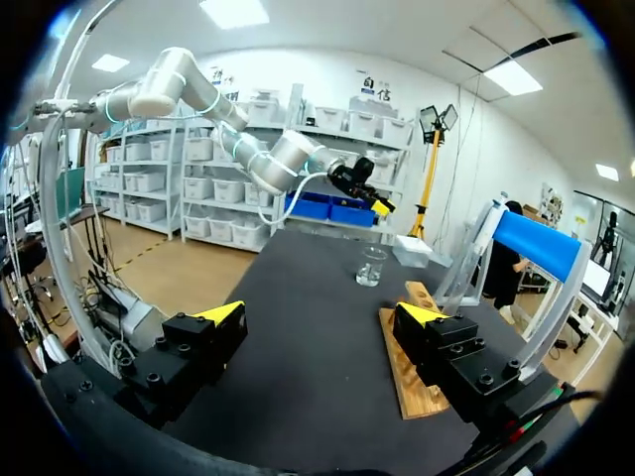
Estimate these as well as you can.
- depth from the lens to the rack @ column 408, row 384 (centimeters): 21
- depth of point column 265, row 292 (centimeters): 41
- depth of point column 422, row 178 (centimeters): 231
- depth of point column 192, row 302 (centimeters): 128
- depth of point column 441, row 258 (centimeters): 67
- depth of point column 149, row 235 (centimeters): 206
